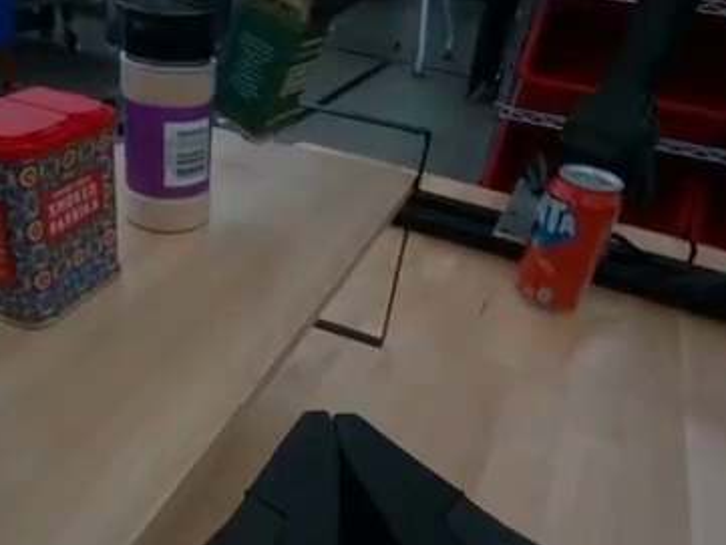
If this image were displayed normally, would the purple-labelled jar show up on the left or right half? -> left
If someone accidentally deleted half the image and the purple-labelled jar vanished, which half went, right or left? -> left
